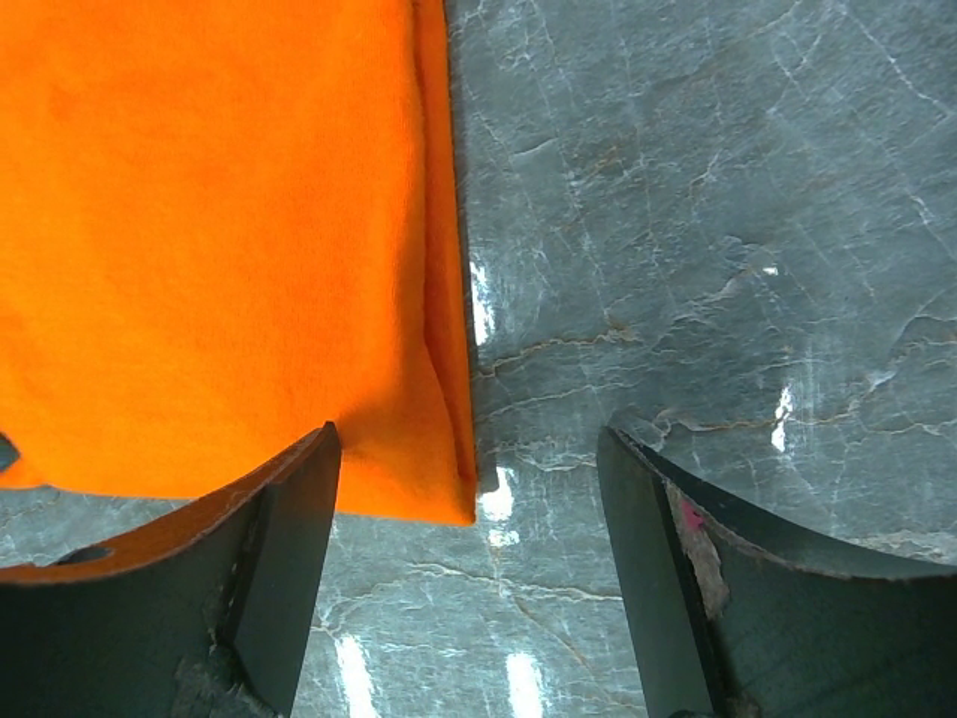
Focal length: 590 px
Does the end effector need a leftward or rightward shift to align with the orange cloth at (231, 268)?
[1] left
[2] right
[1]
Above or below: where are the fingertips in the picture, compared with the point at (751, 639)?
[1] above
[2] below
[1]
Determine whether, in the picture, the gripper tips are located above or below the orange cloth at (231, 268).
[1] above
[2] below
[2]
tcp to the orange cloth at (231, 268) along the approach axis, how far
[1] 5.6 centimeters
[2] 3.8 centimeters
[2]
